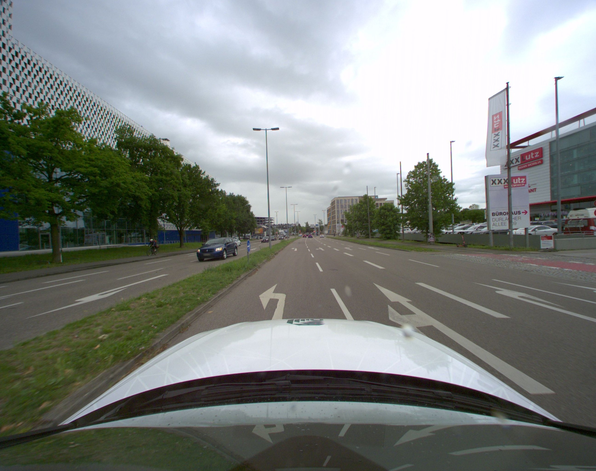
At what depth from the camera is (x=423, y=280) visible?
7244 millimetres

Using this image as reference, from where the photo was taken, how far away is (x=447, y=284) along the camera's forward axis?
6670 millimetres

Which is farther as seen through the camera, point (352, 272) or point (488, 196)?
point (488, 196)

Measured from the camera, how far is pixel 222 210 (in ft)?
191

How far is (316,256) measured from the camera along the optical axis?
15.7 metres

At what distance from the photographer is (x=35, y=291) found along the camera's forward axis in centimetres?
753

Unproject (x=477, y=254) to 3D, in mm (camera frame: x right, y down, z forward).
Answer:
(11387, 1293, 14440)

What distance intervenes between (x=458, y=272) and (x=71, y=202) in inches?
1044

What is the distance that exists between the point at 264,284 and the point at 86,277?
9.33 meters

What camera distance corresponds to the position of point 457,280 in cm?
746

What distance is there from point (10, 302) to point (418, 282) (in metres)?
11.6

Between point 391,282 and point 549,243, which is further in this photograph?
point 549,243

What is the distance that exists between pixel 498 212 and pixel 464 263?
941 cm

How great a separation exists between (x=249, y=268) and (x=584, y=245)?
2048cm

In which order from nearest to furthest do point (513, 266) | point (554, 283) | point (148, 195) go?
1. point (554, 283)
2. point (513, 266)
3. point (148, 195)

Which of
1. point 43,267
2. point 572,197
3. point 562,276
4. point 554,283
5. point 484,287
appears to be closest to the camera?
point 484,287

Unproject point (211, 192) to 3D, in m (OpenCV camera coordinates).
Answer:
(-15.49, -7.06, 38.29)

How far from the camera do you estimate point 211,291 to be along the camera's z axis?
556cm

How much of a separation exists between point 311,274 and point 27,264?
78.1 feet

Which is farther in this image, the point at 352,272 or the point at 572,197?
the point at 572,197

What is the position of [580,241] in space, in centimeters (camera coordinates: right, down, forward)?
(1749, 44, 1400)

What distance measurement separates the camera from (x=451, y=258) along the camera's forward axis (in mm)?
13894

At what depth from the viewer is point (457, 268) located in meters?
10.00
